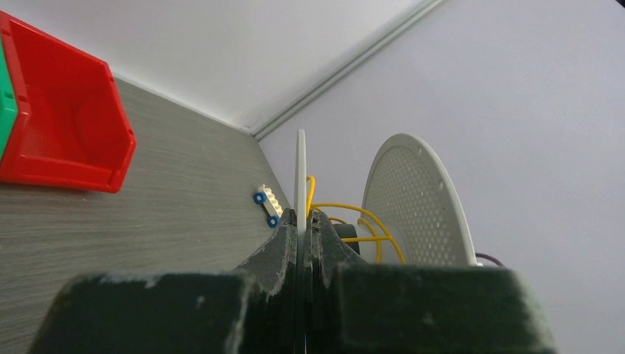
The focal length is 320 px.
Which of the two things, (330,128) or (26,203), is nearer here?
(26,203)

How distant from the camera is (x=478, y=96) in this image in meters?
0.81

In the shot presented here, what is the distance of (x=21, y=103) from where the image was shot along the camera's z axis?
289 mm

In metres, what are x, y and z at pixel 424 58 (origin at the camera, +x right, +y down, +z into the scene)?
(0.311, -0.330, 0.877)

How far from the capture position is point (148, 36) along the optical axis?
567 millimetres

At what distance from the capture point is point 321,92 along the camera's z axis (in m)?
0.97

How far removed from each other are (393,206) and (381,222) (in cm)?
2.5

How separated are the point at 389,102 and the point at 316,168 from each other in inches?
11.09

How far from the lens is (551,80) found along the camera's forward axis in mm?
758

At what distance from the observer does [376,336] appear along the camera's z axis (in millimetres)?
30

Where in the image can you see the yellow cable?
(359,222)

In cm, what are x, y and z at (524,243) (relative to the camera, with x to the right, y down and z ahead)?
(49.3, 15.4, 73.5)

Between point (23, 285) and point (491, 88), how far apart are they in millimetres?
942

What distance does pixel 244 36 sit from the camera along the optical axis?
2.229ft

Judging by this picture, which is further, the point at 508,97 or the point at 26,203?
the point at 508,97

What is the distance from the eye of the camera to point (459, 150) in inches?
32.02

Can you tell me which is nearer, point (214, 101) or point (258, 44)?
point (258, 44)

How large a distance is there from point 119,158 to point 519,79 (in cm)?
87.8
